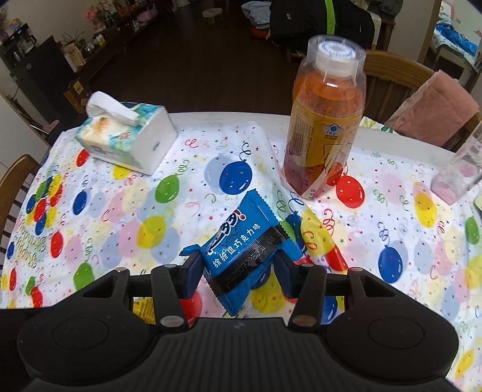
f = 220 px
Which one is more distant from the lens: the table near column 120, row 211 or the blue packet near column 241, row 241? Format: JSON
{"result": "table"}
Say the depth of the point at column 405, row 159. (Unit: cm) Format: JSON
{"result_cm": 27.5}
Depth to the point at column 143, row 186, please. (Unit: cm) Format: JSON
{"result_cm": 31.1}
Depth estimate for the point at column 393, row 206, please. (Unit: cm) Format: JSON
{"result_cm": 24.8}
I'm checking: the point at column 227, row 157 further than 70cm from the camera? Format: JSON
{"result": false}
